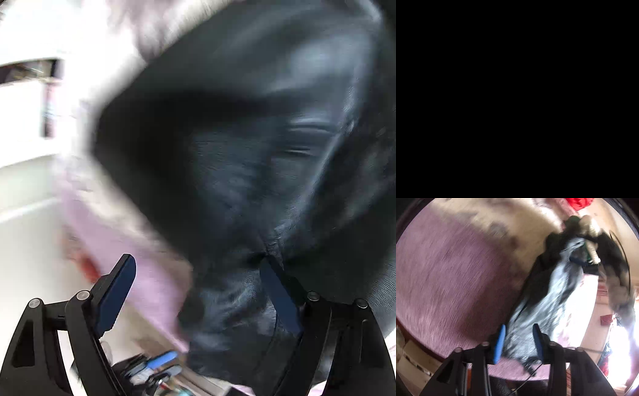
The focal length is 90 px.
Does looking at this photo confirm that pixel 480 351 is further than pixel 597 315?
No

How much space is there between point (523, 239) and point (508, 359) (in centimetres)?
33.8

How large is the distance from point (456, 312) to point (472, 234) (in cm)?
17.7

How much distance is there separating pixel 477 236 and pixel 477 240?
1.1 centimetres

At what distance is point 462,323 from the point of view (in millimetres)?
165

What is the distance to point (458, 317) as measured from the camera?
0.528ft

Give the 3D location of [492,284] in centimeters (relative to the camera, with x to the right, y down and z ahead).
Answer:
(-5.9, -3.2, 19.6)

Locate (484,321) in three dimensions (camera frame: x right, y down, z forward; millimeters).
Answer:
(-76, 48, 191)

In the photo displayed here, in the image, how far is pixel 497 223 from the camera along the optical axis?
0.588ft

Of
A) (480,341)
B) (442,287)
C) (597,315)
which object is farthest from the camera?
(597,315)

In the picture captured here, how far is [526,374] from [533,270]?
350 millimetres

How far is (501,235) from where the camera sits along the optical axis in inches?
7.53

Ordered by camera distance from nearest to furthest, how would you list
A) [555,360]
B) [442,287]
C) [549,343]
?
[555,360] → [549,343] → [442,287]

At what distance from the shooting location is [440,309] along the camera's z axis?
138 millimetres

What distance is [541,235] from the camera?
0.871 ft

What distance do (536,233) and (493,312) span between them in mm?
277

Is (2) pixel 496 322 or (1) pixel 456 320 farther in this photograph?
(2) pixel 496 322

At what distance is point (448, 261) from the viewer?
0.136 m

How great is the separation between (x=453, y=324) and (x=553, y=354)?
7.42 inches

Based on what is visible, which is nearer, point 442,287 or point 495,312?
point 442,287

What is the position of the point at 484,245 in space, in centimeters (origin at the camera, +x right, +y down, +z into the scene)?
(-7.8, -12.0, 17.4)

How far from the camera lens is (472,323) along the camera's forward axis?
177 mm

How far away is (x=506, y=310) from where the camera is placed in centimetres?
21.6
